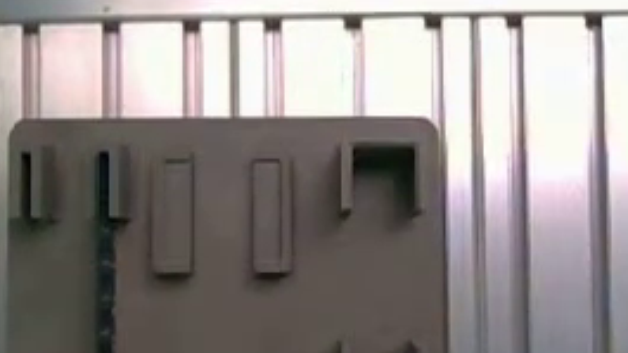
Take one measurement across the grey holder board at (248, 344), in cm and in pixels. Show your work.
Real span ≈ 20.9 cm
Endpoints: (7, 348), (445, 342)
Apparent span = √((445 − 7)² + (348 − 342)²) = 438 px
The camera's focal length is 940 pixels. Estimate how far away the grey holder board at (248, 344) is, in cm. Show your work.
Depth = focal length × real span / apparent span = 940 × 20.9 / 438 = 44.9 cm
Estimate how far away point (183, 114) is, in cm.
45.5
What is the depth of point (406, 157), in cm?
43.6
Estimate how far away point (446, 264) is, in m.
0.46
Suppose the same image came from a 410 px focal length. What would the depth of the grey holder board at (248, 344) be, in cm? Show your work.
Depth = focal length × real span / apparent span = 410 × 20.9 / 438 = 19.6 cm
